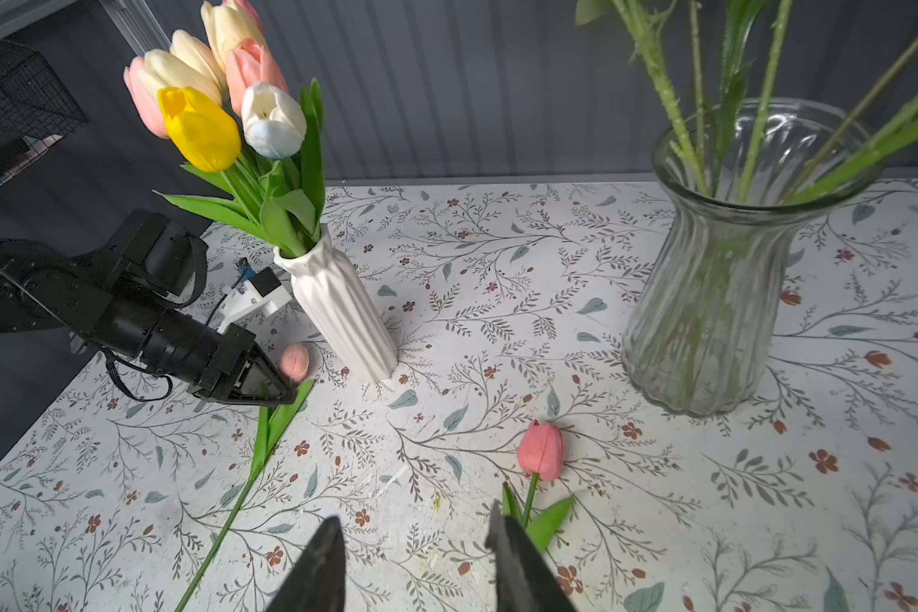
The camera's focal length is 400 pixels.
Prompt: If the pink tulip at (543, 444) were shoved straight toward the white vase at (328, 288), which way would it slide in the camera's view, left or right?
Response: left

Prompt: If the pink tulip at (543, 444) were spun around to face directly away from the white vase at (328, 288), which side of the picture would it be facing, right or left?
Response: right

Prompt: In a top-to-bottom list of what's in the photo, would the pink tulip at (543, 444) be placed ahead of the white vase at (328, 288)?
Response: no

